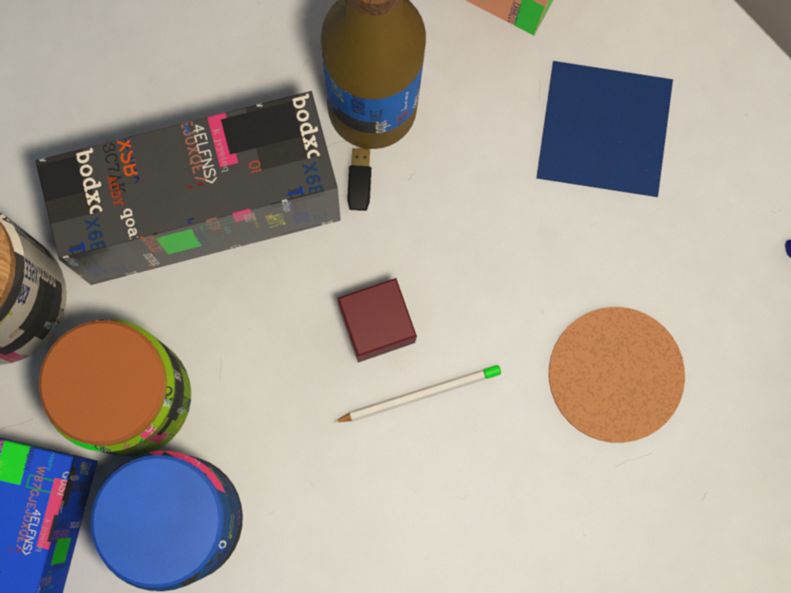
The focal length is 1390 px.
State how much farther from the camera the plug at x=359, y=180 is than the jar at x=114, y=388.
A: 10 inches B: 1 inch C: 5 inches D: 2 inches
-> C
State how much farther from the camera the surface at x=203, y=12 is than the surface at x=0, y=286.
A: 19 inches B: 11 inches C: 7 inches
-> C
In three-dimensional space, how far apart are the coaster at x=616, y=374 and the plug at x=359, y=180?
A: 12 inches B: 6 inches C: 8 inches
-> C
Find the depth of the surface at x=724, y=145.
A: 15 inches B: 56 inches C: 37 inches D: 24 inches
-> C
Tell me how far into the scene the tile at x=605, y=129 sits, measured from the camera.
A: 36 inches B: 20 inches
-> A
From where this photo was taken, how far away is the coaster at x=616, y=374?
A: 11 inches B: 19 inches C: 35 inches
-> C
